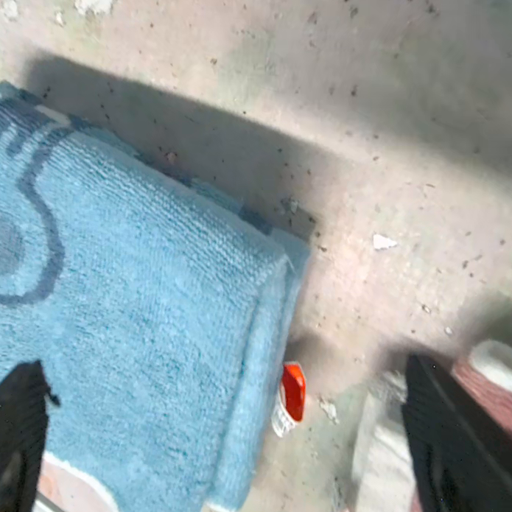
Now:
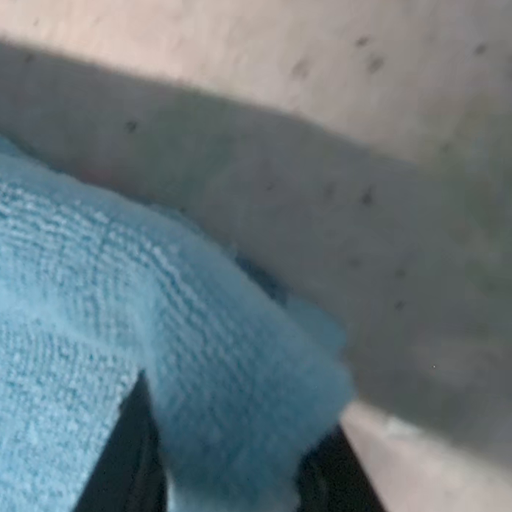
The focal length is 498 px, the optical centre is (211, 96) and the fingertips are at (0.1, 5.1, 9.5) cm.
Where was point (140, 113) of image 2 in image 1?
[219, 53]
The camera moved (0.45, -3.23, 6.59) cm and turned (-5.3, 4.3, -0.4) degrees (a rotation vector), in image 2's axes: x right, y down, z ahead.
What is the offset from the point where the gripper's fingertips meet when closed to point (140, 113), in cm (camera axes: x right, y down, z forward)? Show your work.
In image 1: (219, 53)
Lens distortion: small
Without the rotation = (219, 53) rotated by (5.3, -4.3, 0.4) degrees = (182, 6)
Shift in y = 6 - 113 = -107 px
Pixels from centre = 6 - 96 = -90 px
Depth = (focal length * move down - pixels from centre * move ahead) / shift = (498 * (-3.23) - (-90) * 6.59) / (-107) = (-1608.54 - (-593.1)) / (-107) = -1015.44 / (-107) = 9.5 cm
Right of the camera = (x - centre x) * depth / focal length = (140 - 211) * 9.5 / 498 = -1.4 cm
Down from the camera = (y - centre y) * depth / focal length = (113 - 96) * 9.5 / 498 = 0.3 cm
Offset = (right, down, depth) - fingertips = (-1.4, 0.3, 9.5) - (0.1, 5.1, 9.5) = (-1.5, -4.8, 0.0) cm
Between the fingers? no
